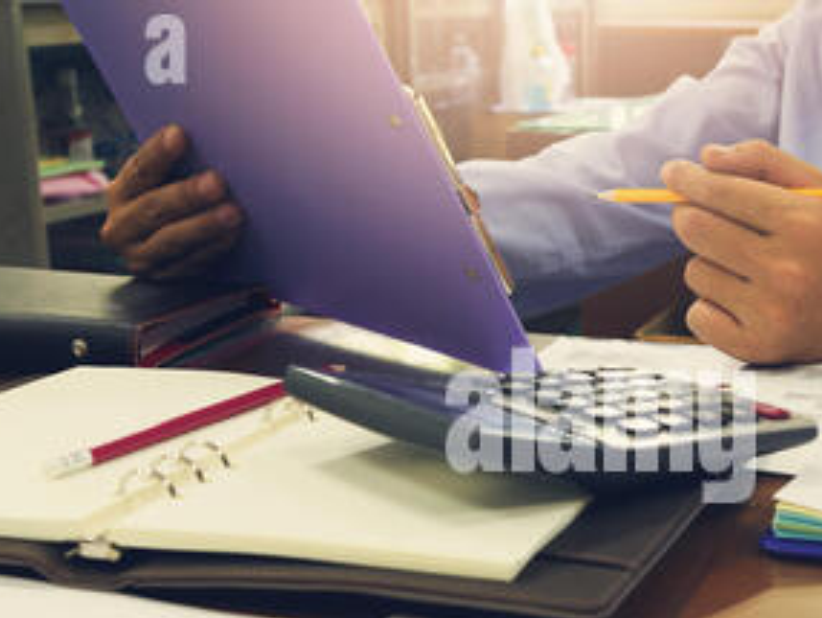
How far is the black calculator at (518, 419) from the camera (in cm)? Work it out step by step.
Opposite edges: (340, 419), (815, 422)
Physical span across the line of sight ~ 20.1 cm
Span in pixels = sqrt((815 - 340)**2 + (422 - 419)**2) = 475 px
Focal length ~ 1340 px
Distance = focal length * physical span / span in pixels = 1340 * 20.1 / 475 = 56.7 cm
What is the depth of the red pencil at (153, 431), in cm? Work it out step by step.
Opposite edges: (48, 473), (283, 388)
Physical span across the line of sight ~ 11.9 cm
Span in pixels = sqrt((283 - 48)**2 + (473 - 388)**2) = 250 px
Distance = focal length * physical span / span in pixels = 1340 * 11.9 / 250 = 63.8 cm
